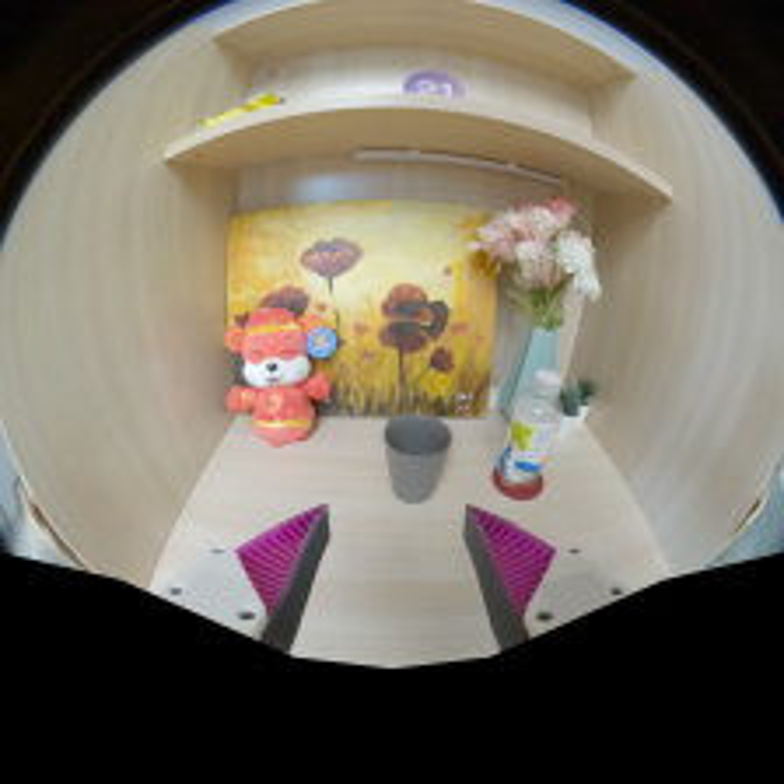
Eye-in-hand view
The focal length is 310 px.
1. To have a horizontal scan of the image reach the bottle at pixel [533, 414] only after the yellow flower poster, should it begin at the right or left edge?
Left.
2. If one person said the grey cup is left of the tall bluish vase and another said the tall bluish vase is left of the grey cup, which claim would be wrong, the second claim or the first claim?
The second claim.
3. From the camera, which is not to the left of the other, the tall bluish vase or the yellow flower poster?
The tall bluish vase.
